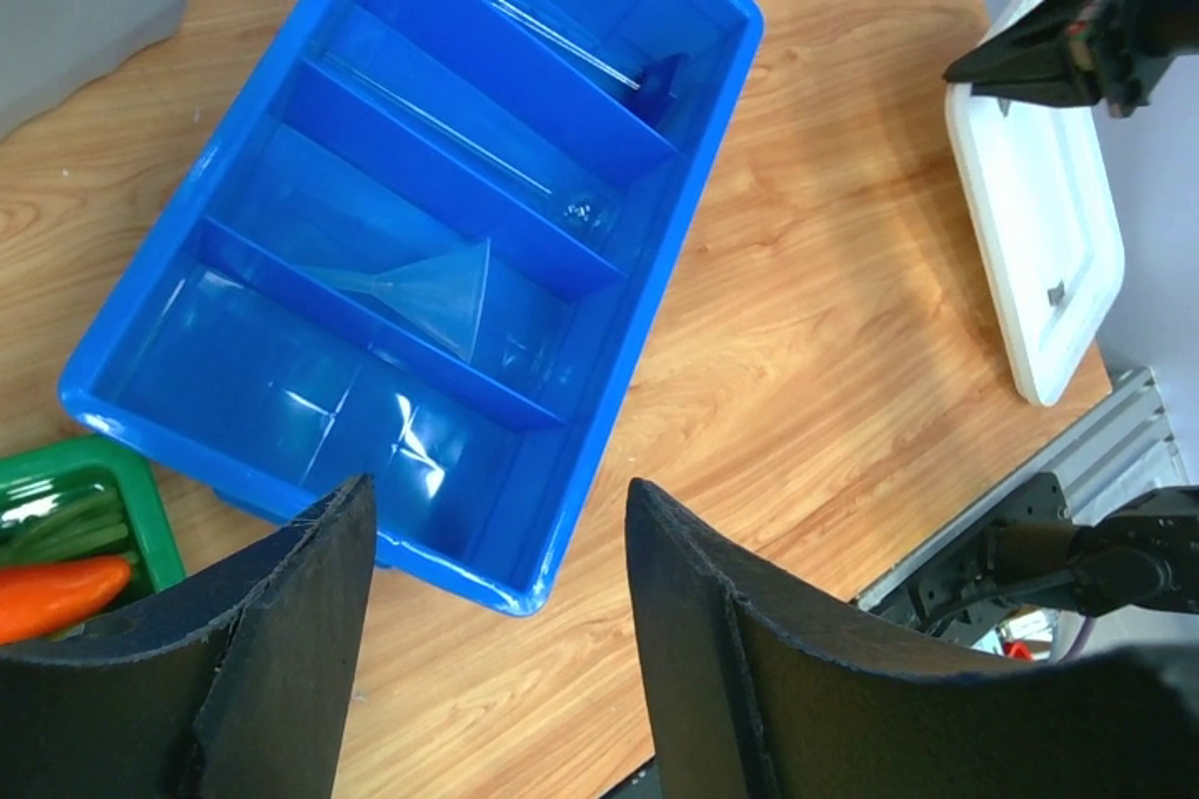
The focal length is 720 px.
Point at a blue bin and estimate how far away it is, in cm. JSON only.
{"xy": [447, 125], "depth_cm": 39.1}
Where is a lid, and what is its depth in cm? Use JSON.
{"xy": [1024, 145], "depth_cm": 58.2}
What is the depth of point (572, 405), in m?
0.34
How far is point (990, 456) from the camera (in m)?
0.58
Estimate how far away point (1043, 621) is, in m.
0.58
